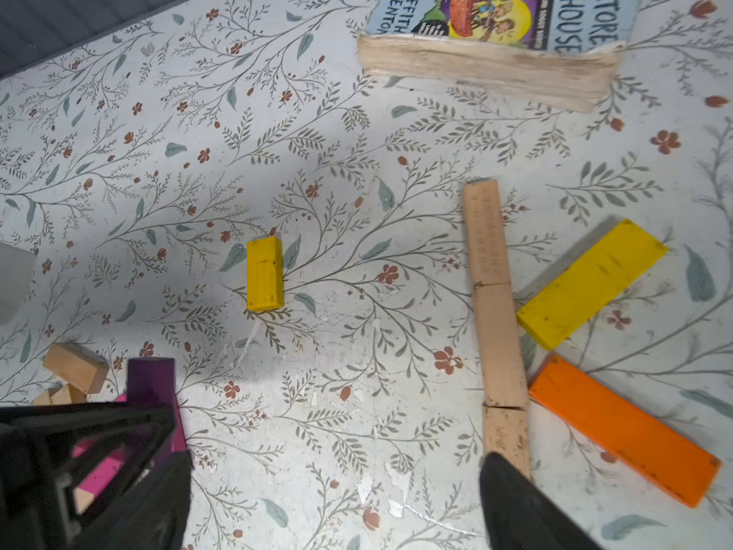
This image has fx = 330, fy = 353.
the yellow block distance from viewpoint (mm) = 210
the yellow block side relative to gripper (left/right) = right
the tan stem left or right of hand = right
